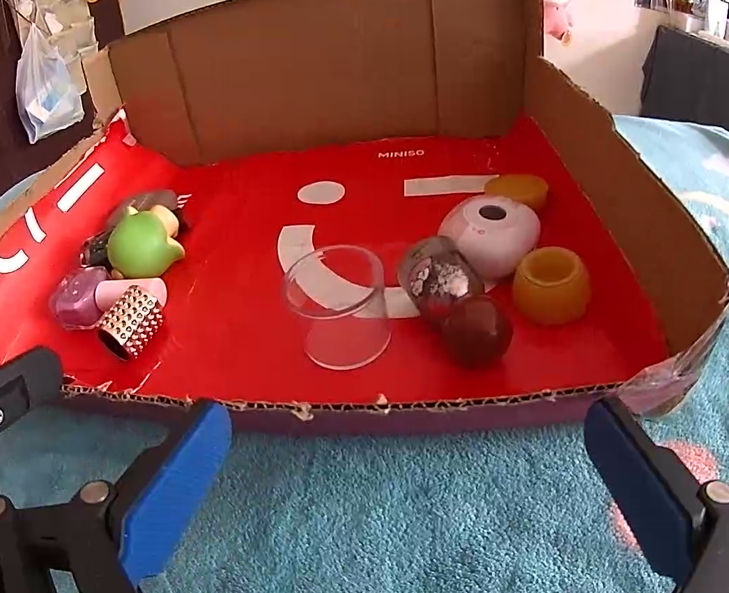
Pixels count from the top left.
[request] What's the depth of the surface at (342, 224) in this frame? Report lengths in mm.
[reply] 248 mm.
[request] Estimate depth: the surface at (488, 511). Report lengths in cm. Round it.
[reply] 12 cm.
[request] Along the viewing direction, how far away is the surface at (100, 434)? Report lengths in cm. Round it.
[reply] 16 cm.
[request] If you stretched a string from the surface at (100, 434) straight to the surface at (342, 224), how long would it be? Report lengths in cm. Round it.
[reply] 17 cm.
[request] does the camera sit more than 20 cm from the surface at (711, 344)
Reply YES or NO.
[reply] NO.
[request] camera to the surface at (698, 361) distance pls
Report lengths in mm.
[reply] 94 mm.
